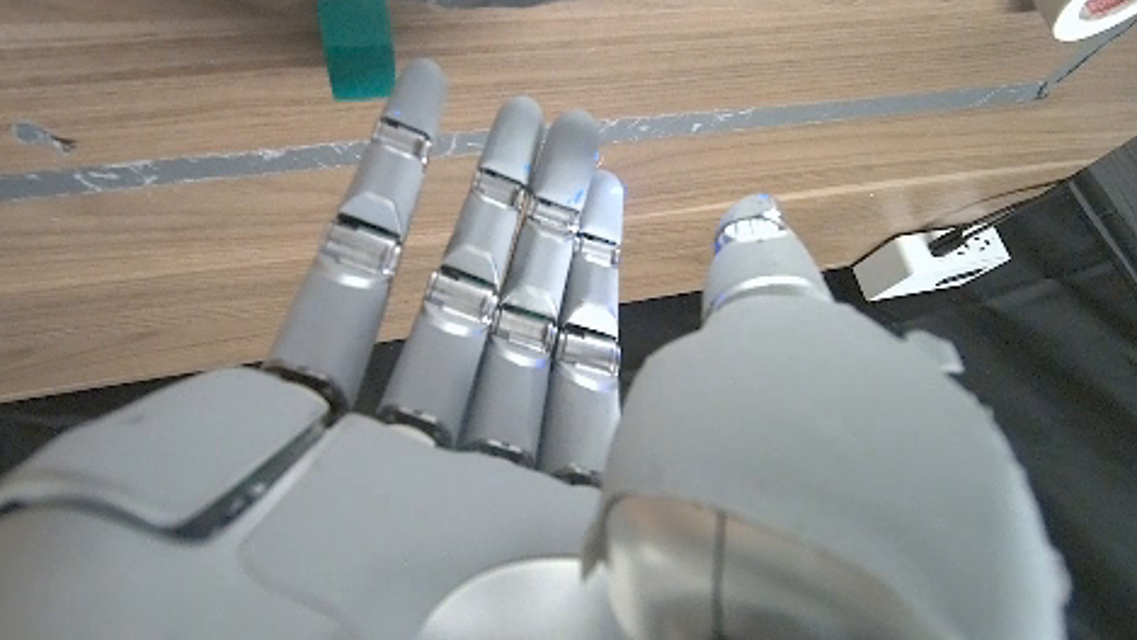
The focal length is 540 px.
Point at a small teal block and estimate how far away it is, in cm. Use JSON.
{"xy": [350, 10], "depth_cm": 20.6}
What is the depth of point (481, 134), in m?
0.296
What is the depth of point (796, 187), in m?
0.435
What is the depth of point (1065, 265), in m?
0.631
